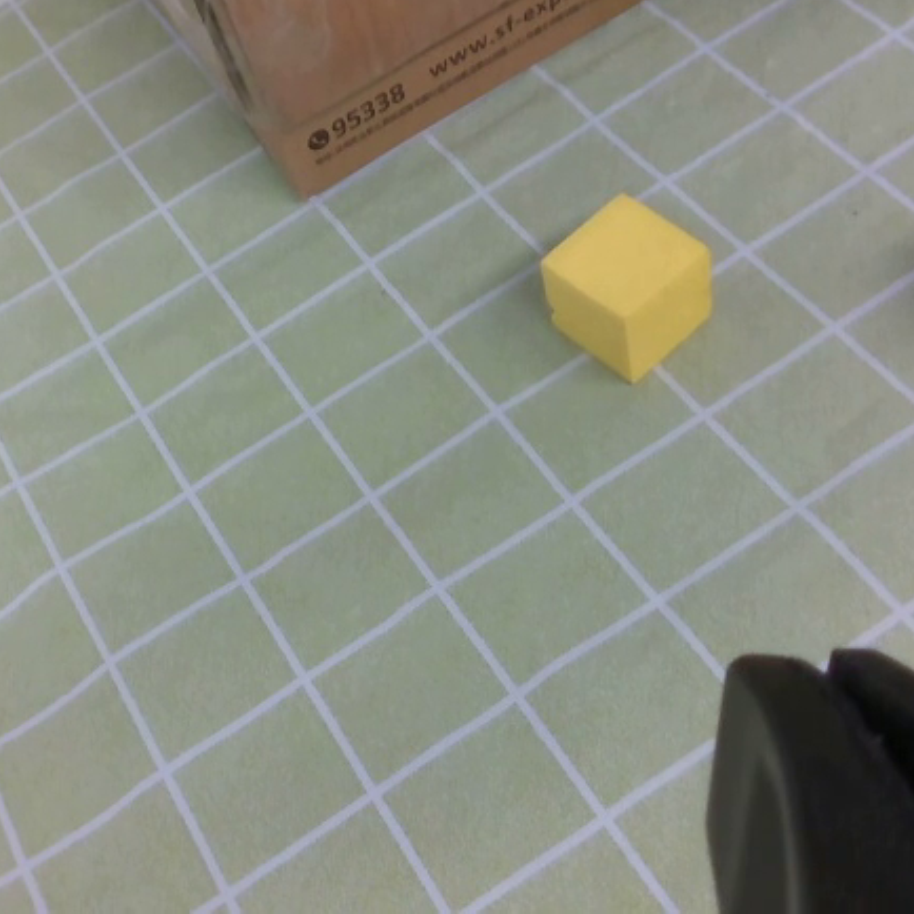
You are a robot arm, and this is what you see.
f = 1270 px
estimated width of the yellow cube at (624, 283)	4.8 centimeters
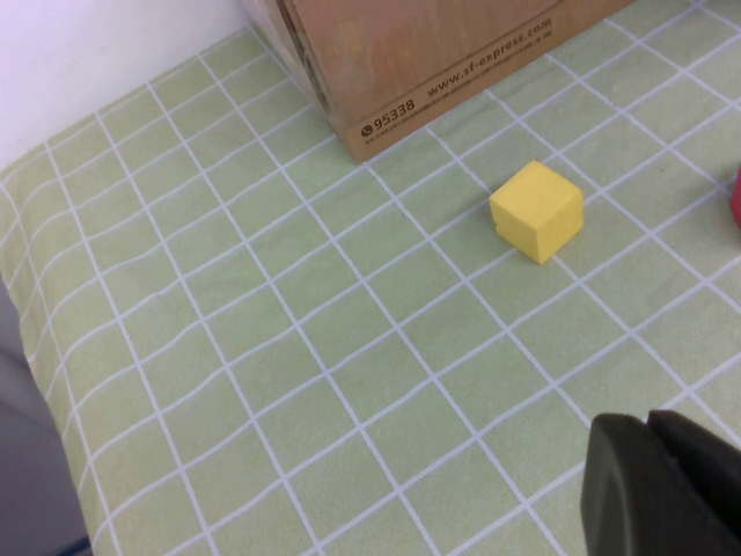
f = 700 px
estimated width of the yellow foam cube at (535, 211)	4.8 centimeters
